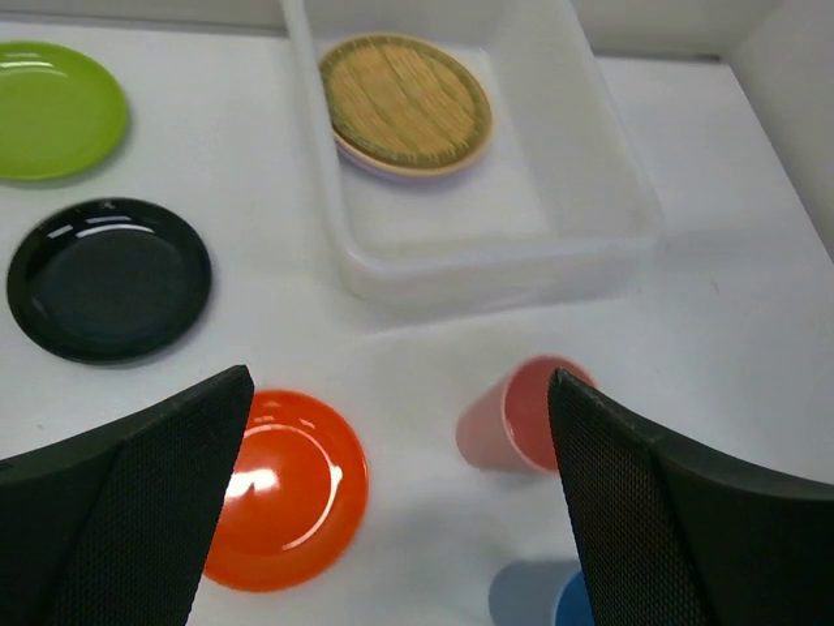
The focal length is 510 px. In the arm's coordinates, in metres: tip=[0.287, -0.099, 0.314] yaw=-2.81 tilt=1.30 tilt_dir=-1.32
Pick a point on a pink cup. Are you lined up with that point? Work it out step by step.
Pink cup: pixel (504, 429)
Spot straight below the gripper: (304, 477)
Gap right in the picture ≈ 0.124 m
Gap up in the picture ≈ 0.024 m
Picture right, in the arm's axes = (cos(yaw), sin(yaw)) = (cos(-2.81), sin(-2.81)) = (-0.946, -0.326)
Picture up, in the arm's axes = (-sin(yaw), cos(yaw)) = (0.326, -0.946)
Move = gap right * picture right + gap up * picture up = 0.124 * (-0.946, -0.326) + 0.024 * (0.326, -0.946) = (-0.109, -0.063) m
New position = tip + move = (0.287, -0.099) + (-0.109, -0.063) = (0.178, -0.162) m
Distance to move = sqrt((-0.109)^2 + (-0.063)^2) = 0.126 m
Lined up (within 0.02 m)? 0.126 >= 0.02, so no
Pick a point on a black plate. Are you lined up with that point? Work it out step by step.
Black plate: pixel (108, 283)
Spot straight below the gripper: (304, 477)
Gap right in the picture ≈ -0.174 m
Gap up in the picture ≈ 0.147 m
Picture right, in the arm's axes = (cos(yaw), sin(yaw)) = (cos(-2.81), sin(-2.81)) = (-0.946, -0.326)
Picture up, in the arm's axes = (-sin(yaw), cos(yaw)) = (0.326, -0.946)
Move = gap right * picture right + gap up * picture up = -0.174 * (-0.946, -0.326) + 0.147 * (0.326, -0.946) = (0.213, -0.082) m
New position = tip + move = (0.287, -0.099) + (0.213, -0.082) = (0.500, -0.181) m
Distance to move = sqrt(0.213^2 + (-0.082)^2) = 0.228 m
Lined up (within 0.02 m)? 0.228 >= 0.02, so no
